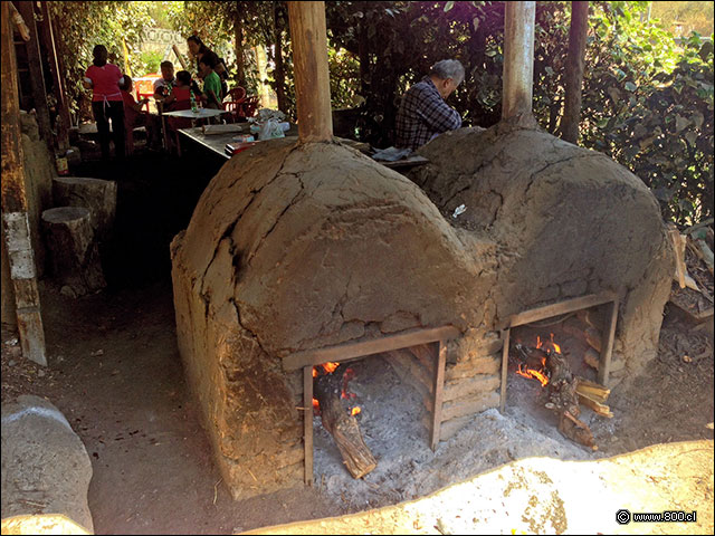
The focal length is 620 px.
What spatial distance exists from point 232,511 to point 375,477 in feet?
2.84

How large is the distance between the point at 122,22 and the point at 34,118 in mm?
6561

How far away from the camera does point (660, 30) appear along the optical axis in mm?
5676

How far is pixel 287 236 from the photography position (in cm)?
321

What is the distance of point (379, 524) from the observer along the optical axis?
3361 mm

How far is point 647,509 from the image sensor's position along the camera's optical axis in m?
3.46

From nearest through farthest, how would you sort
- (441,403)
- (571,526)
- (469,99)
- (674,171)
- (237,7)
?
(571,526) < (441,403) < (674,171) < (469,99) < (237,7)

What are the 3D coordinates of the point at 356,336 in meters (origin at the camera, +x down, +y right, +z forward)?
(0.38, 0.00, 3.48)

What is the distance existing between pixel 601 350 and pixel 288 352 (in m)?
2.41

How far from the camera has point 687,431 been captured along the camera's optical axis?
4215 mm

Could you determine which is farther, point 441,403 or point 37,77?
point 37,77

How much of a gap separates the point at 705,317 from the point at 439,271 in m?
2.60

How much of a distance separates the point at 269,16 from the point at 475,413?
6.89 metres

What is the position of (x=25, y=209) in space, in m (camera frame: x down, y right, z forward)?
(-0.41, -2.30, 4.29)

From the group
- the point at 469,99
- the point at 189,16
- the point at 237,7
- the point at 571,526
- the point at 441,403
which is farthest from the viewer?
the point at 189,16

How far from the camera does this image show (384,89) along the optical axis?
7.93m

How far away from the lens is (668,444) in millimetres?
4090

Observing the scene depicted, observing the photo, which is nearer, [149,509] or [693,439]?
[149,509]

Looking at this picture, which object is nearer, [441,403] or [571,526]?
[571,526]

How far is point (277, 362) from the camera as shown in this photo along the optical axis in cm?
335

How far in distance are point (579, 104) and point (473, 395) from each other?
8.14 ft

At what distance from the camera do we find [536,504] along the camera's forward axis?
3.37 meters

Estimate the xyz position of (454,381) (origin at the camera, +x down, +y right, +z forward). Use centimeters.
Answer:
(72, 62, 396)
